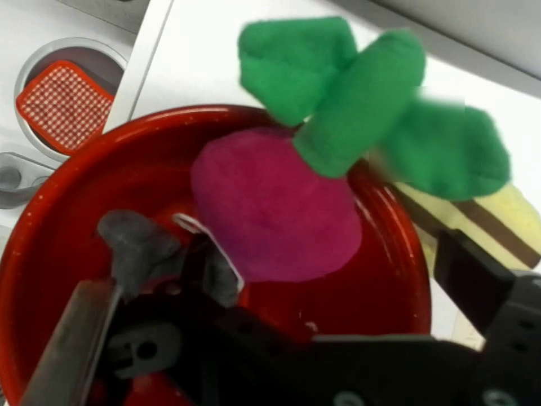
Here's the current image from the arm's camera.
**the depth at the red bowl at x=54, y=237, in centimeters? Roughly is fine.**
I'd say 15 centimeters.

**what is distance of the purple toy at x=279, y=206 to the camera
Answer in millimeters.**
Close to 124 millimeters.

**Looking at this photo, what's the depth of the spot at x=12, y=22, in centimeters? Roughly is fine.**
About 52 centimeters from the camera.

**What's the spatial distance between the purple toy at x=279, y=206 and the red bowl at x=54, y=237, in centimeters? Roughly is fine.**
Estimated: 9 centimeters.

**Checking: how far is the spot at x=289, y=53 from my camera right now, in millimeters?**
About 113 millimeters.

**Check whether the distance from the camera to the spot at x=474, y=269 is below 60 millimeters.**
No

